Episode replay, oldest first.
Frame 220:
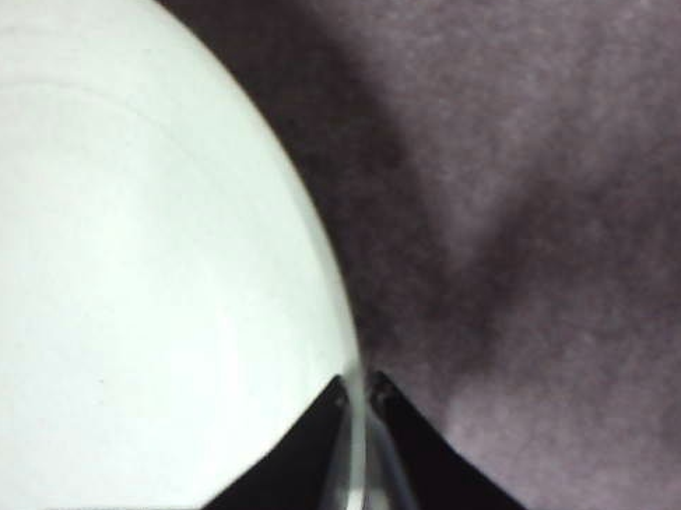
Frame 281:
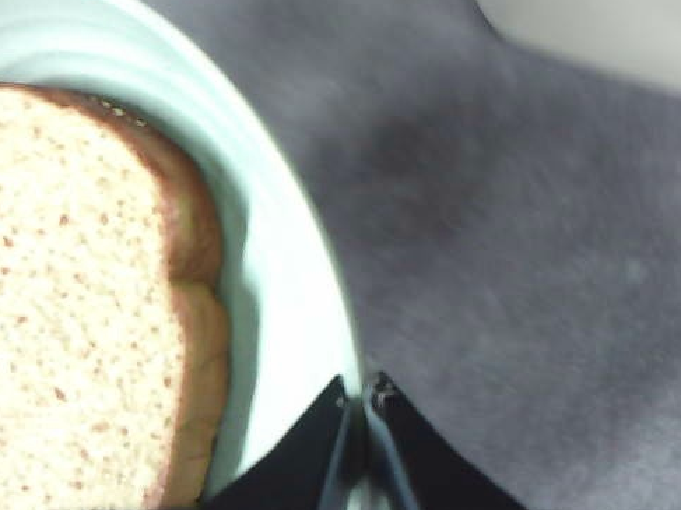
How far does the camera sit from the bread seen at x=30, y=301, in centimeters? Approx. 17.3 cm
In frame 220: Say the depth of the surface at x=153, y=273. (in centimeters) Approx. 16.0 cm
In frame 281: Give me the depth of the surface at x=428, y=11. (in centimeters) Approx. 31.8 cm
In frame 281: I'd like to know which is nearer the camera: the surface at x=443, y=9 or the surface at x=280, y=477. The surface at x=280, y=477
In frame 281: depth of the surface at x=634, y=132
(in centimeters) Approx. 25.4 cm
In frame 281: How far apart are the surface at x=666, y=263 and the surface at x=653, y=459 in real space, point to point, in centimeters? Approx. 7.2 cm
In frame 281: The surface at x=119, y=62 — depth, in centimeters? Approx. 15.8 cm
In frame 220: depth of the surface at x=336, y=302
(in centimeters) Approx. 14.0 cm
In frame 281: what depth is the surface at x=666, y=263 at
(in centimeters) Approx. 23.5 cm
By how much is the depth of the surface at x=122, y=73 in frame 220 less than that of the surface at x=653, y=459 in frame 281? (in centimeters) 7.1 cm
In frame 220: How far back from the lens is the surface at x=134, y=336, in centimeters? Approx. 16.5 cm
